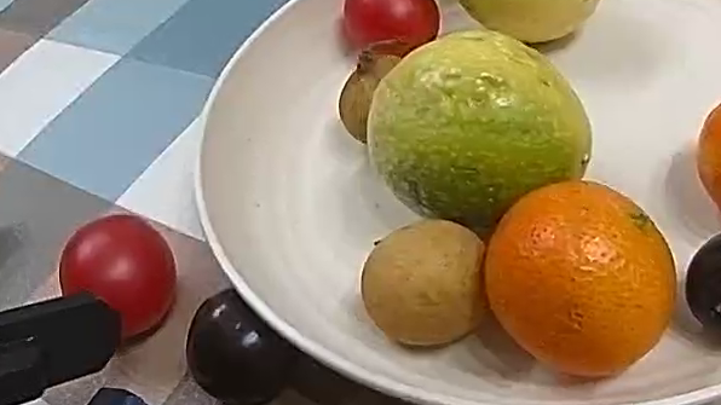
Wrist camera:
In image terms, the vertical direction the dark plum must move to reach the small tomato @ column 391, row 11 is up.
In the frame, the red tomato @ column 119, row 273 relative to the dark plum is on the left.
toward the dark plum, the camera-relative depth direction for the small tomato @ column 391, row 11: closer
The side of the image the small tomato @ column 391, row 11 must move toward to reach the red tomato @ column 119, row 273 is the left.
